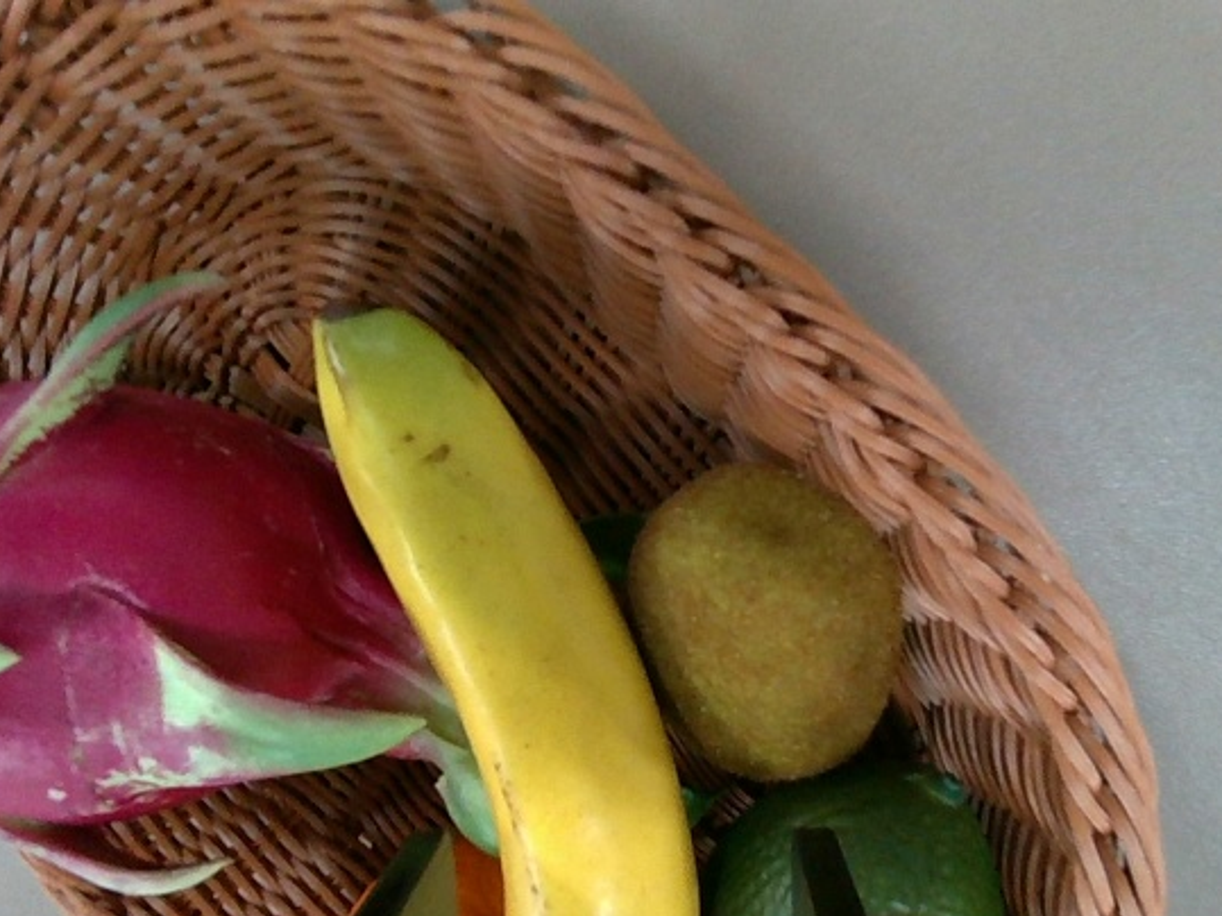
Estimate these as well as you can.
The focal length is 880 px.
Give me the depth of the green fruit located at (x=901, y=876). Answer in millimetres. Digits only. 161
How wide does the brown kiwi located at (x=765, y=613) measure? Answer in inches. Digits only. 2.0
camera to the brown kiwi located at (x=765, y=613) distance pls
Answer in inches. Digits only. 6.1
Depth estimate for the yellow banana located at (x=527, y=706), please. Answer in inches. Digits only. 6.1
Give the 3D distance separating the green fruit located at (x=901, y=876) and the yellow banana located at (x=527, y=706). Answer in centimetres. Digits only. 7.6
